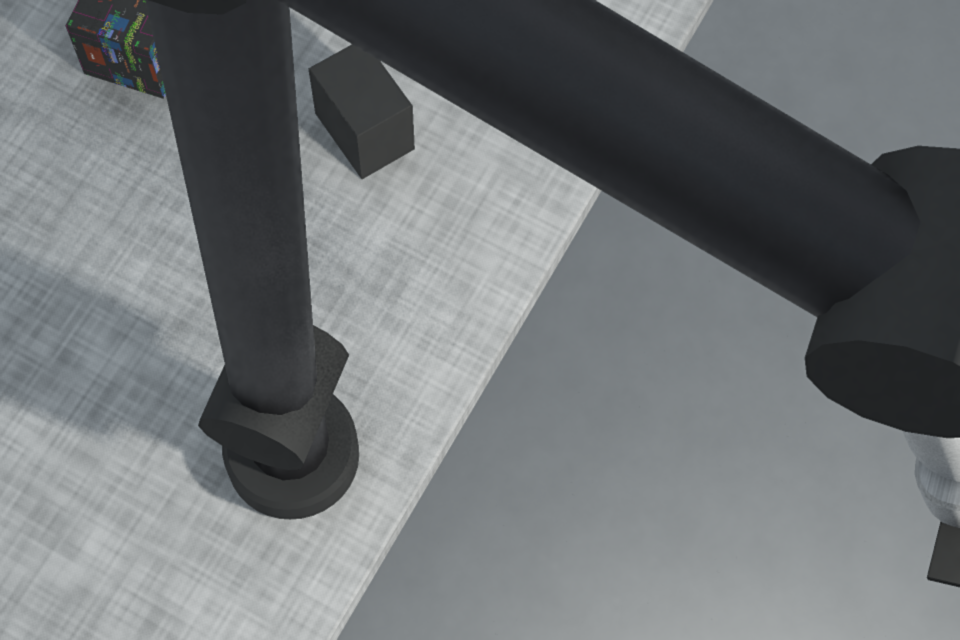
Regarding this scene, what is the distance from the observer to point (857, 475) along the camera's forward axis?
2.045 metres

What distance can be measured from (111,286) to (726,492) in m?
0.908

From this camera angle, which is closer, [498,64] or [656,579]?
[498,64]

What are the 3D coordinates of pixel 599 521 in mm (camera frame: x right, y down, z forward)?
(138, 232, 2020)

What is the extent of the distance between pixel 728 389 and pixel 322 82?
2.889 feet

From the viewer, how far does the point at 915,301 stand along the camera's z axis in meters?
0.614

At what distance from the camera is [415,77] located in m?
0.635

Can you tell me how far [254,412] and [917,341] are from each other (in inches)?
23.96

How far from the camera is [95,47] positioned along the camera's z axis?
54.59 inches

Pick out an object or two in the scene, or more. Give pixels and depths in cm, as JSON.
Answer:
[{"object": "box", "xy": [362, 109], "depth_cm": 134.6}]

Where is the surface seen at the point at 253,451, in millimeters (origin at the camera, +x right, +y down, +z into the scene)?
(-152, 88, 1180)

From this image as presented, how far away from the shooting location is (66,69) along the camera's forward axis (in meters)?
1.441

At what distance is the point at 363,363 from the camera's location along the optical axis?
134.7 cm

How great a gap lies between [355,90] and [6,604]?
1.520ft

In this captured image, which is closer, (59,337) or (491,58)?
(491,58)

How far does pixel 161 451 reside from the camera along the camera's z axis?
1.318 m

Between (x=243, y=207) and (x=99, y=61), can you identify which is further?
(x=99, y=61)

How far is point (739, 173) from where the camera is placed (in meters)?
0.619
